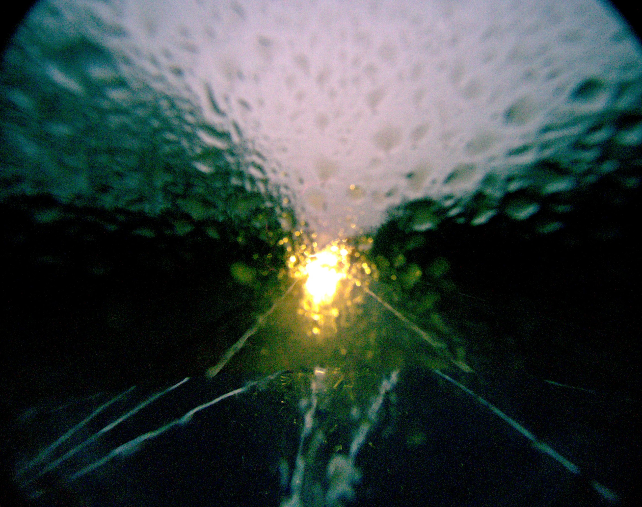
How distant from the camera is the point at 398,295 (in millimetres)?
8800

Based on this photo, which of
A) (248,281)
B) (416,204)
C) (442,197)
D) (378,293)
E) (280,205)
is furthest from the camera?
(280,205)

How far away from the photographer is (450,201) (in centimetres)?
2642

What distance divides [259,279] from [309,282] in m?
5.91

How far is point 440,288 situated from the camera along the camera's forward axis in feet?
34.7

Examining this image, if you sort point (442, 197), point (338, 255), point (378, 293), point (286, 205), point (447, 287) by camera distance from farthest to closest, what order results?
point (338, 255) → point (286, 205) → point (442, 197) → point (447, 287) → point (378, 293)

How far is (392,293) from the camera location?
9.13 m

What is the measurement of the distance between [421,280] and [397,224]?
67.7 feet

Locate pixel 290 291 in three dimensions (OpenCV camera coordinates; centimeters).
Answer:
(-145, 162, 1044)

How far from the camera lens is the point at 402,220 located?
3747cm

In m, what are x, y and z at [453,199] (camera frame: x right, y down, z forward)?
(15.38, -6.63, 26.37)

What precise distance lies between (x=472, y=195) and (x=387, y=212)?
14251 millimetres

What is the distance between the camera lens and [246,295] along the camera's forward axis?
34.1 ft

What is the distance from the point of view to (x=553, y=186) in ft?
35.9

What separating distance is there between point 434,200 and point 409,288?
2395cm

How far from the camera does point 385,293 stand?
29.8 feet

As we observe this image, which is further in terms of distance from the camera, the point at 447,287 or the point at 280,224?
the point at 280,224

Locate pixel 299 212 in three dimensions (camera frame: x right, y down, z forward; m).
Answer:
(-4.91, -9.53, 49.08)

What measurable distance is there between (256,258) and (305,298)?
28485mm

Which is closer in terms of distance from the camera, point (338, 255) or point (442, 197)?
point (442, 197)

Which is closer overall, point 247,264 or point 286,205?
point 247,264

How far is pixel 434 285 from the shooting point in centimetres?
1203

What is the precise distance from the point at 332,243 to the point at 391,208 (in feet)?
116
